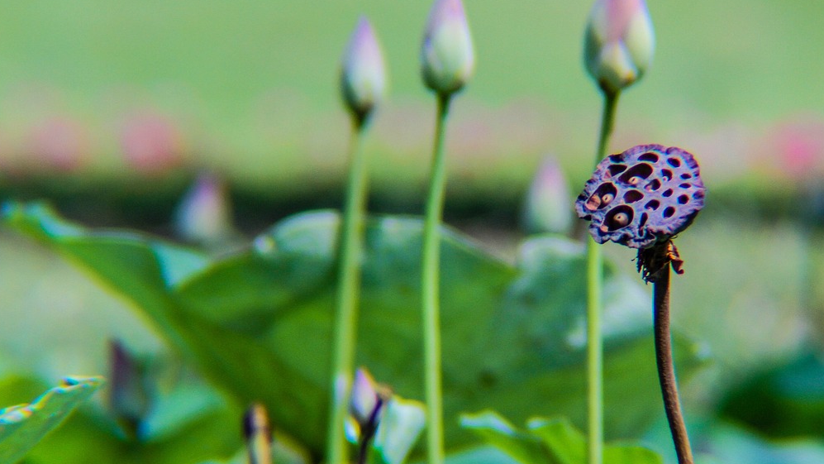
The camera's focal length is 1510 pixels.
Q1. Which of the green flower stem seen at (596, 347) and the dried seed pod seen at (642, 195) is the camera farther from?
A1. The farther one is the green flower stem.

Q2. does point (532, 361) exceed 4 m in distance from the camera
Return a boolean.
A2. false

